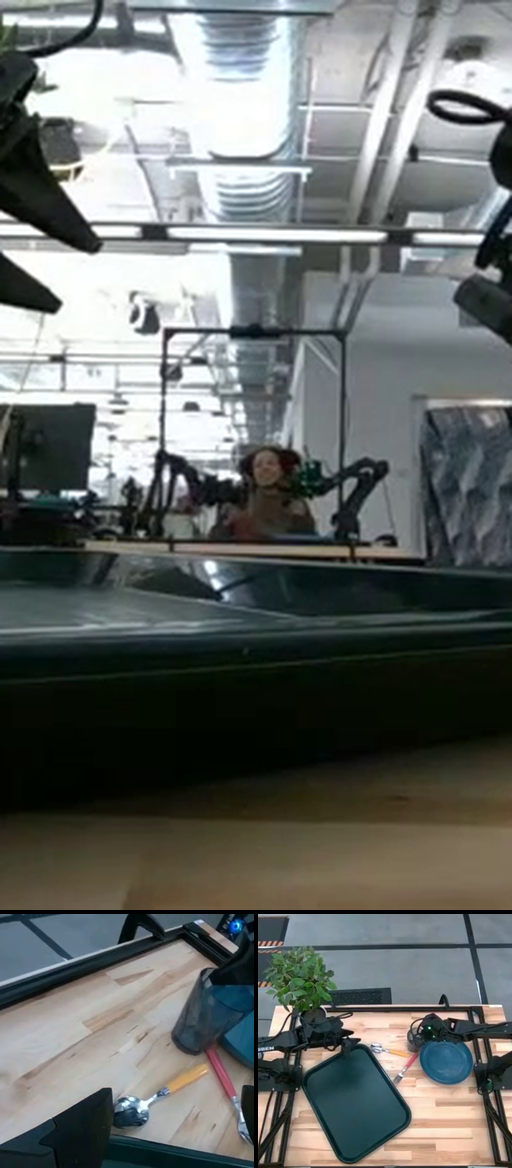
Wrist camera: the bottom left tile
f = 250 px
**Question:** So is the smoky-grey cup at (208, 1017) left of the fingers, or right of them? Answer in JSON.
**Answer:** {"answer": "right"}

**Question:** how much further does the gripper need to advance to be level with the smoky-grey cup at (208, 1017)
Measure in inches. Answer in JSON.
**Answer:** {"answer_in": 9.6}

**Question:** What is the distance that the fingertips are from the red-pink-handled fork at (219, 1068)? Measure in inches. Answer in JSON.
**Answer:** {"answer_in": 12.1}

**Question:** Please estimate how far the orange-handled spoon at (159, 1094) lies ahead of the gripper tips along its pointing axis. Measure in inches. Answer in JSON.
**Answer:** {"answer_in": 7.7}

